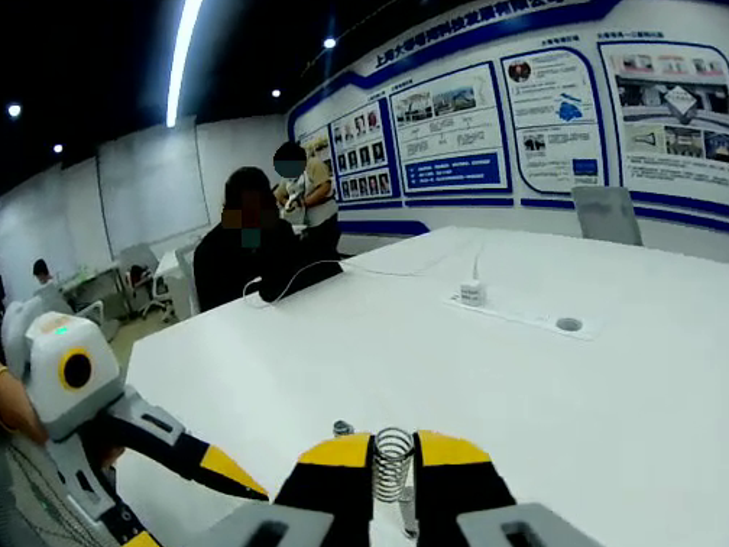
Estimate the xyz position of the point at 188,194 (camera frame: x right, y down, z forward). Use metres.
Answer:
(-2.656, -1.198, 3.922)

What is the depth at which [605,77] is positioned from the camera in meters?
1.148

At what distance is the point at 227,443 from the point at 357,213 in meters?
3.688

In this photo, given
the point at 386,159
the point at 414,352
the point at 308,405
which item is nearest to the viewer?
the point at 308,405

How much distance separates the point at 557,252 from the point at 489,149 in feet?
5.699

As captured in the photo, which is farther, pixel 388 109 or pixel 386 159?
pixel 386 159

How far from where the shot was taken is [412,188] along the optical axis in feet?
9.596

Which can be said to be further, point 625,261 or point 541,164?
point 541,164

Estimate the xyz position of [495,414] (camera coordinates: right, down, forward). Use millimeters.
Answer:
(124, 136, 251)

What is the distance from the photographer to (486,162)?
7.094 ft

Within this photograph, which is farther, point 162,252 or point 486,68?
point 162,252

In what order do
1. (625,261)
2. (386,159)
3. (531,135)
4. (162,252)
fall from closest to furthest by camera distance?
(625,261) → (531,135) → (386,159) → (162,252)

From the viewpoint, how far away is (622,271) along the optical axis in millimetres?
499

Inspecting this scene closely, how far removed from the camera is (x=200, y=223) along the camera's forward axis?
411.0cm

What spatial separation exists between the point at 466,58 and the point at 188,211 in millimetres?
4067

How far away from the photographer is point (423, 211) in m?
2.934

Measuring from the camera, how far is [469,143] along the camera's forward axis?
2229 mm

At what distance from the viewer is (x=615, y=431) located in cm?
17.5

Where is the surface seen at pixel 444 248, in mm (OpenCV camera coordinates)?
(242, -78, 898)

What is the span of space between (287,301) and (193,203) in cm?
424.6

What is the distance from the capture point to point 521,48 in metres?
1.518

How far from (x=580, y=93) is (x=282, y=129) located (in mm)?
4476

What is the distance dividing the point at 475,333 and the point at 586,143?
190.3 centimetres
